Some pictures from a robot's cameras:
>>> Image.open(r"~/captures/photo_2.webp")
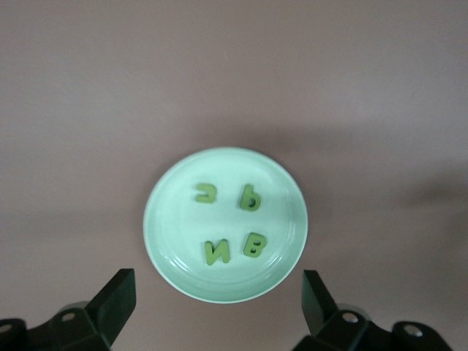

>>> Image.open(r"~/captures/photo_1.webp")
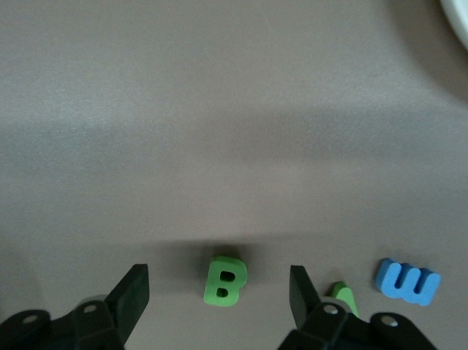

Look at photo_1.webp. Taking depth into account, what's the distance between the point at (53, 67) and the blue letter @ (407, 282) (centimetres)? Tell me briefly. About 25.6 cm, straight-line.
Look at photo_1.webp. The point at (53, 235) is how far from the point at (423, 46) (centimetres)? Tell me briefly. It's about 25.5 cm.
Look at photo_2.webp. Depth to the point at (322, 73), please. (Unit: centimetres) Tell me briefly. Maybe 34.8 cm.
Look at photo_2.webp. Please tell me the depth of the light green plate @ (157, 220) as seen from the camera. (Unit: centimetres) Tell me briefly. Its depth is about 35.0 cm.
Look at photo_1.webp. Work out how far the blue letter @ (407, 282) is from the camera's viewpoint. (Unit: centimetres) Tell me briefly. Close to 18.4 cm.
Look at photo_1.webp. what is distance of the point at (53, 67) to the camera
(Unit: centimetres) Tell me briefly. 16.2 cm, roughly.
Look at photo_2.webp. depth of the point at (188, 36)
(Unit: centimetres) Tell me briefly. Around 32.6 cm.
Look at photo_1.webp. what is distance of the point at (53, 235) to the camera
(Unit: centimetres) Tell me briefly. Depth: 18.0 cm.
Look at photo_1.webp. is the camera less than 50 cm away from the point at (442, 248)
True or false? True
